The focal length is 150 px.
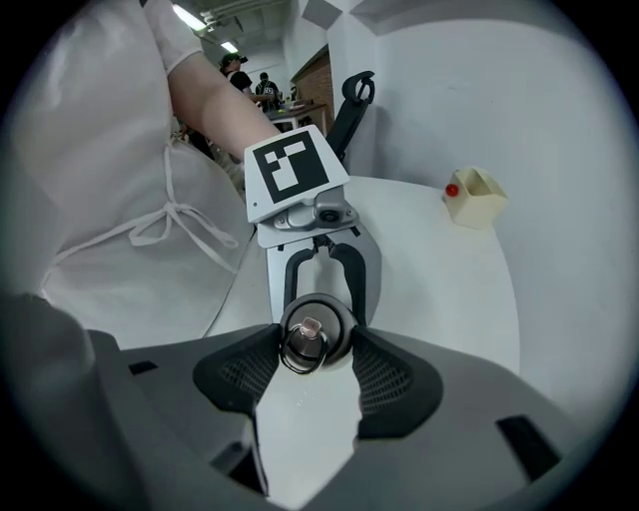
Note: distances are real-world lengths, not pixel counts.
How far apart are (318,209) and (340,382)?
0.757ft

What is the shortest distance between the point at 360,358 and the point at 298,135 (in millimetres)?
180

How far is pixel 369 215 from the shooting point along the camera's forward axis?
1.101 feet

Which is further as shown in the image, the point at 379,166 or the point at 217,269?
the point at 379,166

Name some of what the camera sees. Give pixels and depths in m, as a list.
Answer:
- lid (315, 334): 0.087 m

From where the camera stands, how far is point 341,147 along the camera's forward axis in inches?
23.59

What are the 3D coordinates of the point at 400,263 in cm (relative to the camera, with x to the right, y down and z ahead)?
(15.1, 2.2, 26.2)

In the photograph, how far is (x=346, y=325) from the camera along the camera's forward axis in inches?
3.74

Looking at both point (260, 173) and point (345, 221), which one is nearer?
point (260, 173)

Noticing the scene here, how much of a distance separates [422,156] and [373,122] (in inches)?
20.29

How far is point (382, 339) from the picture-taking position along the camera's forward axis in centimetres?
6.6

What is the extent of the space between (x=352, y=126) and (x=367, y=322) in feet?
2.303

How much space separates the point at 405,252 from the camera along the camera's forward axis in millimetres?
273

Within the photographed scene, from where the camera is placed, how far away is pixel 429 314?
8.11 inches

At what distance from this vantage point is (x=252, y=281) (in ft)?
0.935

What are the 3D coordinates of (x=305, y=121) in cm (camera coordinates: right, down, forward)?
(-27.7, -243.4, 226.5)

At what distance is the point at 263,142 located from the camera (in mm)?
113

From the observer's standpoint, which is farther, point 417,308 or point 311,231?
point 417,308
